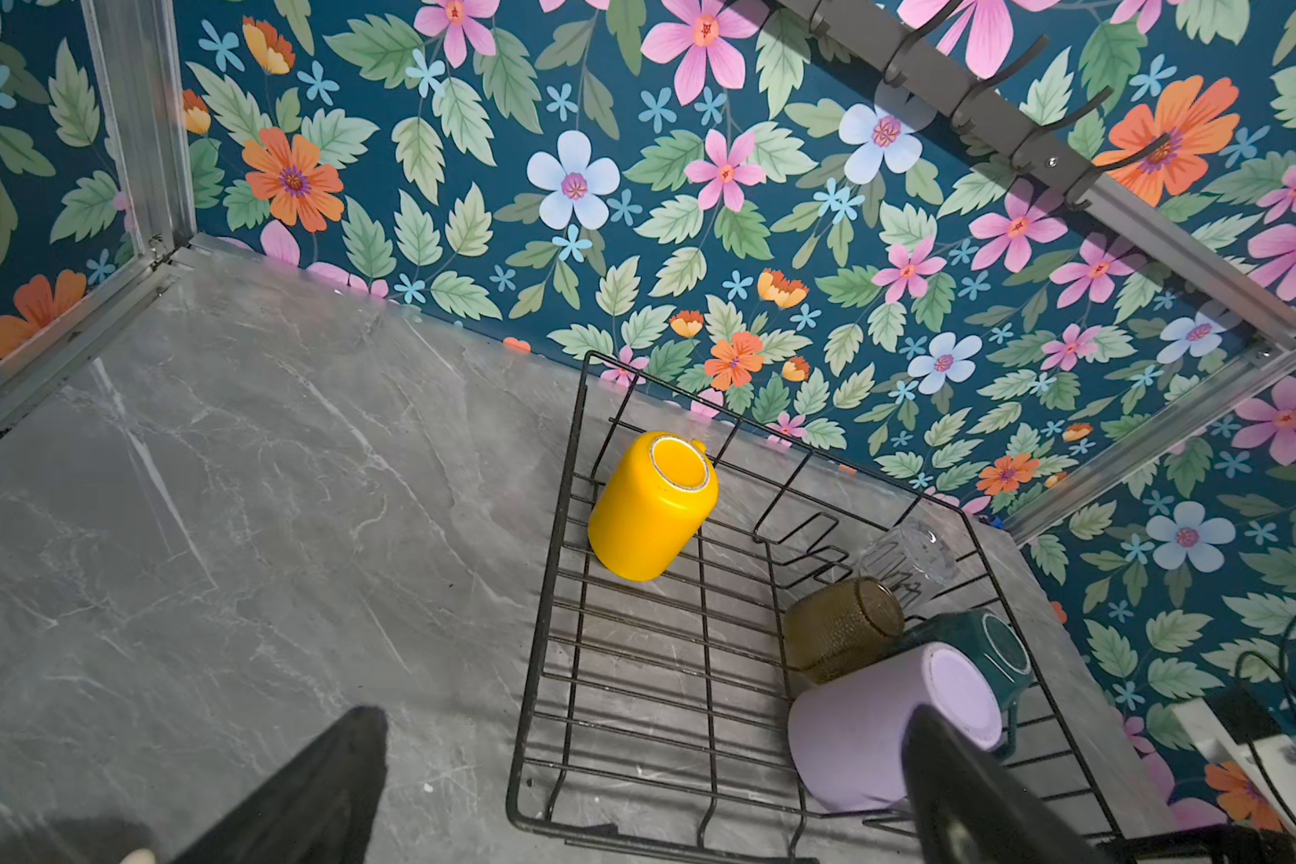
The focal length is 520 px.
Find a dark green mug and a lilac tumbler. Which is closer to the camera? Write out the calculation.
Dark green mug: at (977, 632), depth: about 40.9 cm
Lilac tumbler: at (846, 727), depth: about 36.8 cm
Comparison: 36.8 < 40.9
Closer to the camera: lilac tumbler
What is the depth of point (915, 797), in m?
0.09
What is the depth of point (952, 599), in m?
0.66
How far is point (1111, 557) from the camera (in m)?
0.77
